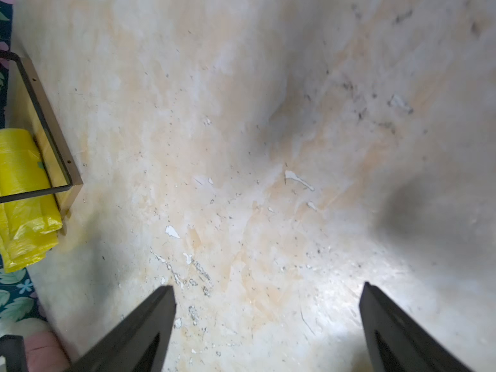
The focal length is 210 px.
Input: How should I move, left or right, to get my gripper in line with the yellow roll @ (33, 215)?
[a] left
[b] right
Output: a
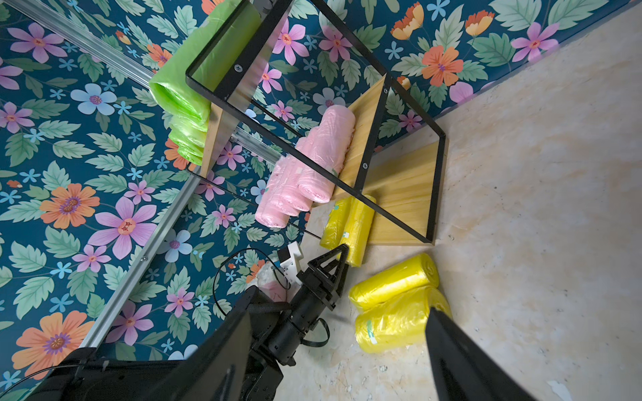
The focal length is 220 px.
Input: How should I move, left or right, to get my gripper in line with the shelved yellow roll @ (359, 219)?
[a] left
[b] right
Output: b
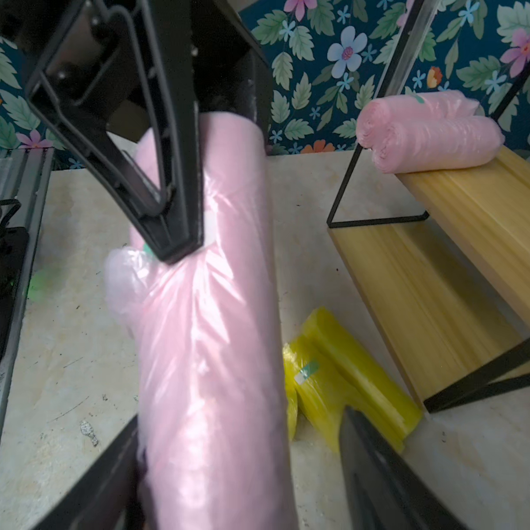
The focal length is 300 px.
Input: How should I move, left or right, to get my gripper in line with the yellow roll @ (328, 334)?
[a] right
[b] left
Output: a
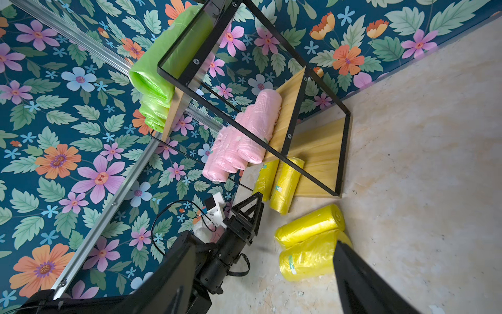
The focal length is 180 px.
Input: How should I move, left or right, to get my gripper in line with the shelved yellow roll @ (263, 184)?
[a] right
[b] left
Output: a
